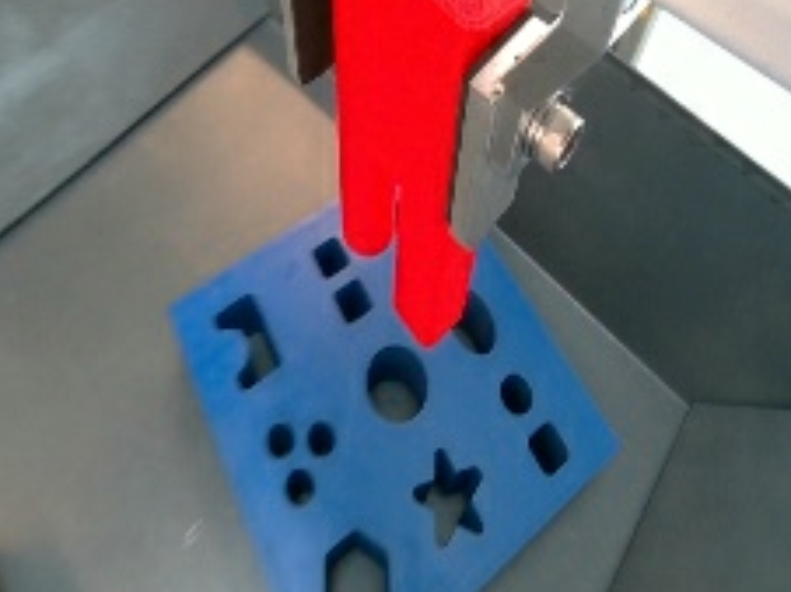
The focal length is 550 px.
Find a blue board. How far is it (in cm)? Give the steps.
Pixel: (379, 478)
Edge pixels: (245, 514), (537, 326)
Span in pixels = sqrt((537 - 245)^2 + (514 - 326)^2) = 347 px
Real span ≈ 22.2 cm
Distance = focal length * real span / span in pixels = 550 * 22.2 / 347 = 35.2 cm
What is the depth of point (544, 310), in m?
0.46
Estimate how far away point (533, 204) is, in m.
0.46
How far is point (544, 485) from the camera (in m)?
0.35
